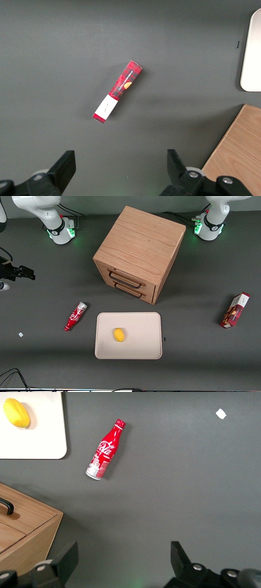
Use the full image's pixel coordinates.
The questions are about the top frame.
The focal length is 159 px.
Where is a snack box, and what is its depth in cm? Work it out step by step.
Pixel: (117, 91)
Opposite edges: (96, 120), (137, 63)
Apparent span = √((137 − 96)² + (120 − 63)²) = 70 px
Actual span ≈ 22.6 cm
Distance from the camera = focal length × actual span ÷ apparent span = 159 × 22.6 ÷ 70 = 51.3 cm
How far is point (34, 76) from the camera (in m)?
0.535
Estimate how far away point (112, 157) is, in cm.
61.9
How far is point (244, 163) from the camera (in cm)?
46.9
